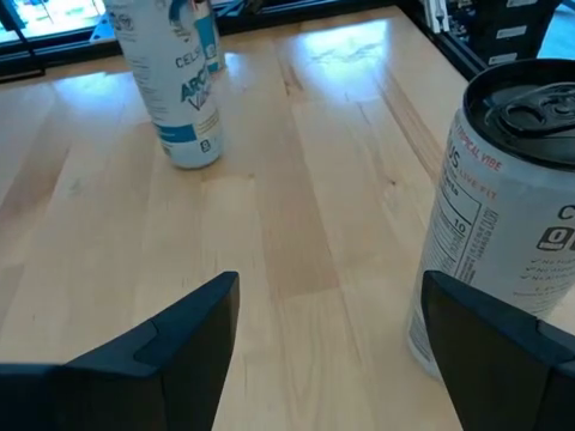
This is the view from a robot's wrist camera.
Distance of point <185, 96> from the lens?
29.7 cm

What is the direct line distance between point <185, 200> and point <32, 71>?
38.5 cm

Point <38, 354> vs point <32, 71>: is the first one farther from the camera? Write 1 for yes and 0 for no.
0

